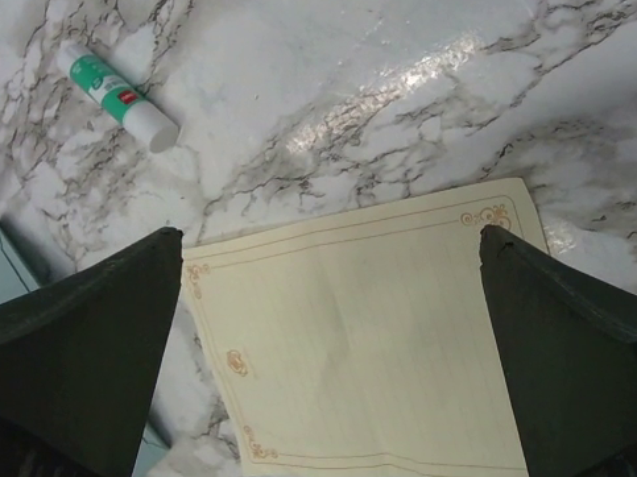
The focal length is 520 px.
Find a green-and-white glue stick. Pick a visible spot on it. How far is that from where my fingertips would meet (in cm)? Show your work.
Where the fingertips would meet: at (329, 238), depth ≈ 14.9 cm
Green-and-white glue stick: at (140, 117), depth ≈ 27.3 cm
Forward = object depth - fingertip depth = 27.3 - 14.9 = 12.4 cm
Right of the fingertips ≈ -10.5 cm
Down from the fingertips ≈ -4.7 cm
Total distance = √(forward² + right² + down²) = √(12.4² + (-10.5)² + (-4.7)²) = 16.9 cm
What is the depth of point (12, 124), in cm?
36.1
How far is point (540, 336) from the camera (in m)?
0.103
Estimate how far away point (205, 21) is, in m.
0.260
